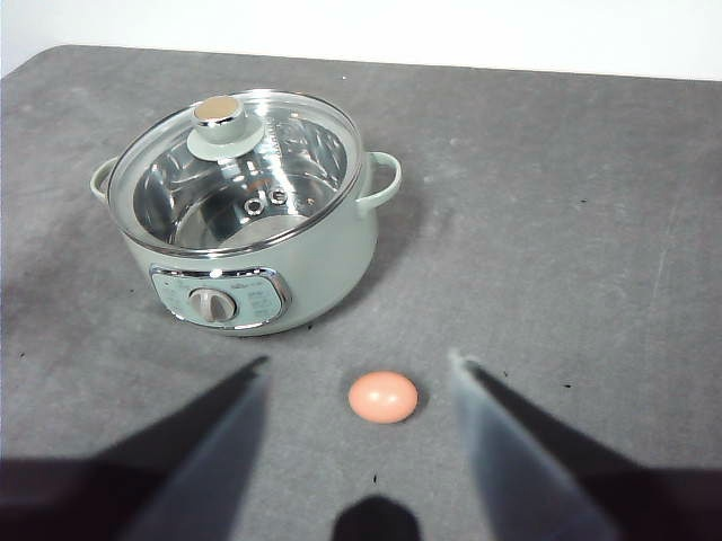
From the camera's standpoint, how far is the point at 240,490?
0.106 m

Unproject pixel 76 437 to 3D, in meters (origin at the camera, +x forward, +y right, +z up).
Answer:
(0.460, -0.265, -0.152)

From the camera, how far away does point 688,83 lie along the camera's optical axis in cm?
71.2

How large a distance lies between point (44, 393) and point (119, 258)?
173 mm

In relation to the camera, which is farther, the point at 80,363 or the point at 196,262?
the point at 80,363

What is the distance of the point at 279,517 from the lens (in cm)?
40.1

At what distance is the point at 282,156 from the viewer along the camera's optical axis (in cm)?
53.7

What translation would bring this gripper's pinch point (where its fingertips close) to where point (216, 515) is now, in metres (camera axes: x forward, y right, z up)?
(-0.029, -0.029, -0.016)

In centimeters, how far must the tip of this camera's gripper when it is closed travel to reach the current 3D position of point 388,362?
36.1

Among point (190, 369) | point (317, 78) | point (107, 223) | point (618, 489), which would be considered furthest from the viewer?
point (317, 78)

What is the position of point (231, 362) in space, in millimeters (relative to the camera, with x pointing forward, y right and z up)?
(496, -135, -91)

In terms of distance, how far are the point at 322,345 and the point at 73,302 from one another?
0.290 meters

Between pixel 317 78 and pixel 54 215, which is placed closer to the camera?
pixel 54 215

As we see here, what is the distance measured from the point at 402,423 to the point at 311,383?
92 millimetres

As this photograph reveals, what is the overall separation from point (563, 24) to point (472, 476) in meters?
0.623

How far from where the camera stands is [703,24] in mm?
661

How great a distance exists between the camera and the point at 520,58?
768 mm

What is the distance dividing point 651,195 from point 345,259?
0.368 metres

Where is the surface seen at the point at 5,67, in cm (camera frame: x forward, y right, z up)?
(97.9, -70.6, 39.2)

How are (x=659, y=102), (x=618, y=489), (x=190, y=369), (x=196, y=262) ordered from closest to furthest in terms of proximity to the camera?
(x=618, y=489)
(x=196, y=262)
(x=190, y=369)
(x=659, y=102)

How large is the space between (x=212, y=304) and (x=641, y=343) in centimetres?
38.1

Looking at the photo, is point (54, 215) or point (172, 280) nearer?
point (172, 280)

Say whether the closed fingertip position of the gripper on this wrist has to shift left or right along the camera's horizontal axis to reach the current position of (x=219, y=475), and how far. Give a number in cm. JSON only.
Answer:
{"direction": "left", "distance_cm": 2.9}

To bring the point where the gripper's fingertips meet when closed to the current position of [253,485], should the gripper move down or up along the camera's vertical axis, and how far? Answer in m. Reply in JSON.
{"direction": "down", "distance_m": 0.148}

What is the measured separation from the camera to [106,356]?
1.686ft

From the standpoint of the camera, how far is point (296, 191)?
0.555 m

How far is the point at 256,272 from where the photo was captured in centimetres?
41.0
